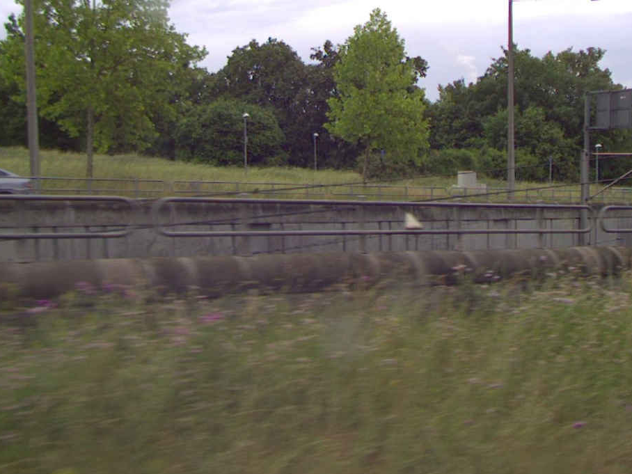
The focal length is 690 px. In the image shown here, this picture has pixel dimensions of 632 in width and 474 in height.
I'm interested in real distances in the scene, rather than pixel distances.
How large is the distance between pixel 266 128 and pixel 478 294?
1839 inches

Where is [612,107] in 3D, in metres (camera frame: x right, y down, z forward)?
(18.89, -7.96, 44.09)

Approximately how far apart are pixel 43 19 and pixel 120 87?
6012 mm

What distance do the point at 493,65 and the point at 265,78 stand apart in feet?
85.3

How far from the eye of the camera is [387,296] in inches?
218

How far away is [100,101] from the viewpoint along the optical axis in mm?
27155

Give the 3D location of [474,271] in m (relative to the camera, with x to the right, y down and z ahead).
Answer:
(1.38, 0.28, 6.10)

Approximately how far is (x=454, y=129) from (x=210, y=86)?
25950 millimetres

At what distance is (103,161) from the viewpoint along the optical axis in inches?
1598

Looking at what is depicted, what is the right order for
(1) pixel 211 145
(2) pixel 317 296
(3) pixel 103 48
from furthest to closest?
(1) pixel 211 145
(3) pixel 103 48
(2) pixel 317 296

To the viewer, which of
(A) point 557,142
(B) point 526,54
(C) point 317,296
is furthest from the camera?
(B) point 526,54

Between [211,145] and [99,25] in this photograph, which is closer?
[99,25]

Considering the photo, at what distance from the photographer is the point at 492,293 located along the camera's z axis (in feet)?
18.6

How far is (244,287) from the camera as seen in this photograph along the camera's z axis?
4.54m

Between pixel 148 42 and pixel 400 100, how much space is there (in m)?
14.5

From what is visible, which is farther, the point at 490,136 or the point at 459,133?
the point at 459,133

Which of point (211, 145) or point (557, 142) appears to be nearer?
point (211, 145)

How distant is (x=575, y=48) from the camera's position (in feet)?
240

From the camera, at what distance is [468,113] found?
72.2 meters

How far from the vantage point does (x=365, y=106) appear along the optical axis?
1492 inches

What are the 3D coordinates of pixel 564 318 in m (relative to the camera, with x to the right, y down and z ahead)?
(1.83, 0.57, 5.21)

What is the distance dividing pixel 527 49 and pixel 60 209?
67.8 meters

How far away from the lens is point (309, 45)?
5939 cm
